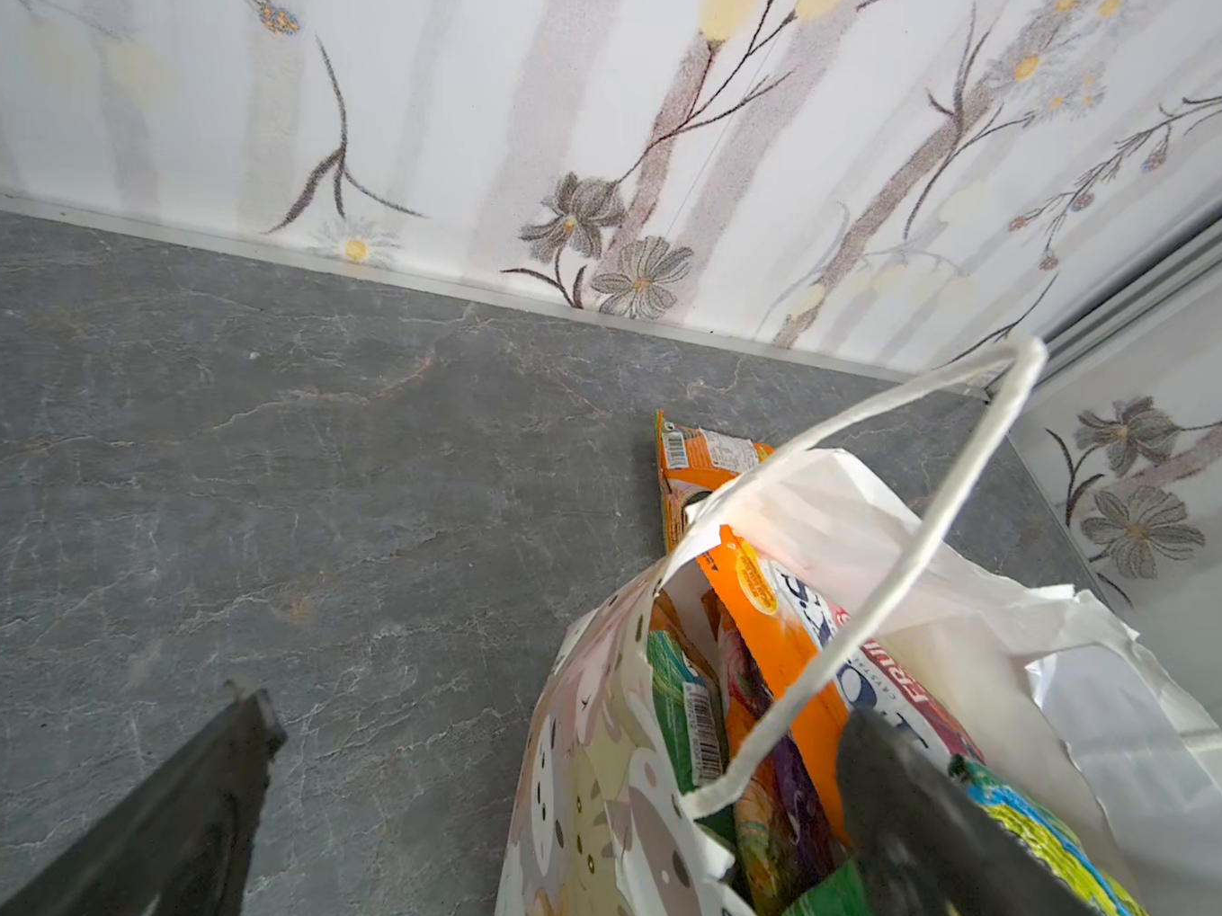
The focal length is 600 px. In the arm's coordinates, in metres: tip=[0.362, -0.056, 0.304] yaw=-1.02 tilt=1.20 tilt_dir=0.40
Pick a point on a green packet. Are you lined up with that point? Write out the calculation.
Green packet: at (687, 698)
Where the gripper would land if it went straight down: (335, 873)
Error right in the image ≈ 0.115 m
Error up in the image ≈ 0.047 m
Image right, in the arm's axes = (cos(yaw), sin(yaw)) = (cos(-1.02), sin(-1.02)) = (0.523, -0.852)
Image up, in the arm's axes = (-sin(yaw), cos(yaw)) = (0.852, 0.523)
Move = error right · image right + error up · image up = 0.115 · (0.523, -0.852) + 0.047 · (0.852, 0.523) = (0.100, -0.073) m
New position = tip + move = (0.362, -0.056) + (0.100, -0.073) = (0.462, -0.129) m
Length of the move = √(0.100² + (-0.073)²) = 0.124 m
Lined up (within 0.02 m)? 0.124 ≥ 0.02, so no
